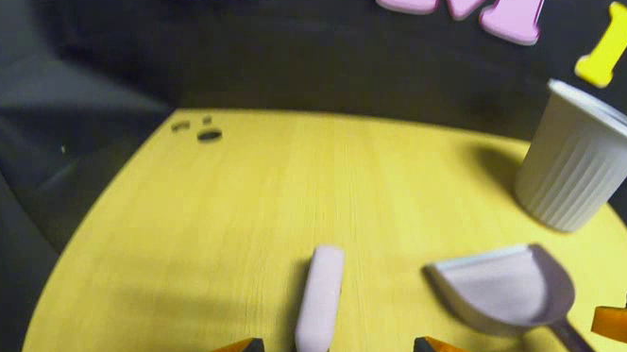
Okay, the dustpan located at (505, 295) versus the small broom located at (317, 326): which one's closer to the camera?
small broom
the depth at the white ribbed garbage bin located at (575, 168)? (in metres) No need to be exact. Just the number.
0.31
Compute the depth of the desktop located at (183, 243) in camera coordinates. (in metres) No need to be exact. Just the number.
0.35
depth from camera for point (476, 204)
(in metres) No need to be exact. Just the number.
0.45
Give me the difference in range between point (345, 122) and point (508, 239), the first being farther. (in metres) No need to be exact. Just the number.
0.29
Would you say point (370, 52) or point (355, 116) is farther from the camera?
point (355, 116)
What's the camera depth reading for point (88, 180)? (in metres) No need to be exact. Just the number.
0.54
